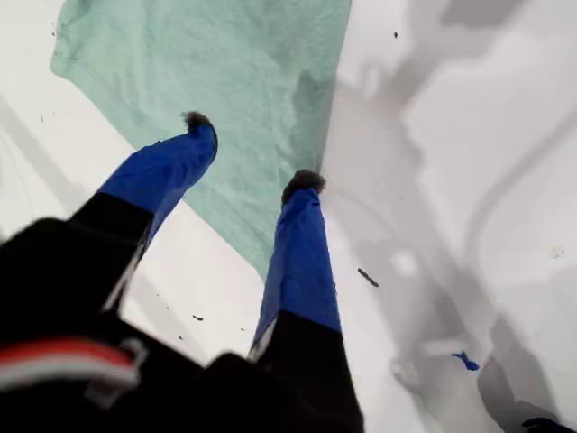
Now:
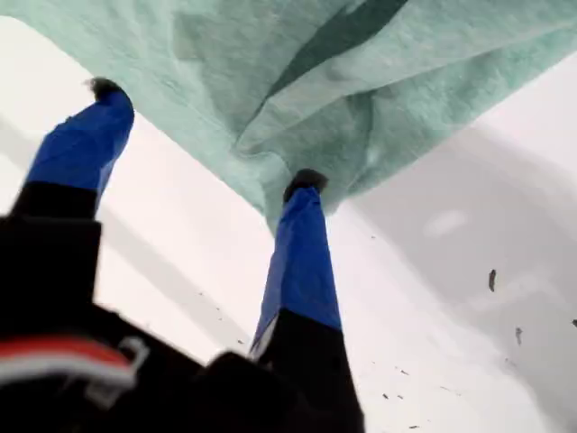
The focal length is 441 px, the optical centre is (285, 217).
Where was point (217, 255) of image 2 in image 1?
[168, 254]
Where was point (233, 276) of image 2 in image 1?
[177, 271]
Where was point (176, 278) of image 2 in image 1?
[141, 282]
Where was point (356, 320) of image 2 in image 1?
[248, 288]
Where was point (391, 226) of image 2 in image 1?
[260, 205]
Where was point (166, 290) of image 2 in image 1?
[133, 296]
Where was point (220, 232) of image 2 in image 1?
[170, 233]
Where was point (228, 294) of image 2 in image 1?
[173, 289]
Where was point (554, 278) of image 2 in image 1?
[343, 227]
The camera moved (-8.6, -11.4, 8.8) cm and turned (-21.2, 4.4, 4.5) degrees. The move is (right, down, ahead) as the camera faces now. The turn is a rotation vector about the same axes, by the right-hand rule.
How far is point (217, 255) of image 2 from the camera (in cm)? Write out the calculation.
In image 1: (168, 254)
Lens distortion: small
With the camera's turn undone = (168, 254) rotated by (21.2, -4.4, -4.5) degrees = (123, 97)
Shift in y = 97 − 255 = -158 px
Pixels from centre = 97 − 217 = -120 px
Depth = (focal length × move down − pixels from centre × move ahead) ÷ shift = (441 × (-11.4) − (-120) × 8.8) ÷ (-158) = (-5027.4 − (-1056)) ÷ (-158) = -3971.4 ÷ (-158) = 25.1 cm
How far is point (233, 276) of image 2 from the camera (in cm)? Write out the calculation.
In image 1: (177, 271)
Lens distortion: small
With the camera's turn undone = (177, 271) rotated by (21.2, -4.4, -4.5) degrees = (136, 115)
Shift in y = 115 − 276 = -161 px
Pixels from centre = 115 − 217 = -102 px
Depth = (focal length × move down − pixels from centre × move ahead) ÷ shift = (441 × (-11.4) − (-102) × 8.8) ÷ (-161) = (-5027.4 − (-897.6)) ÷ (-161) = -4129.8 ÷ (-161) = 25.7 cm
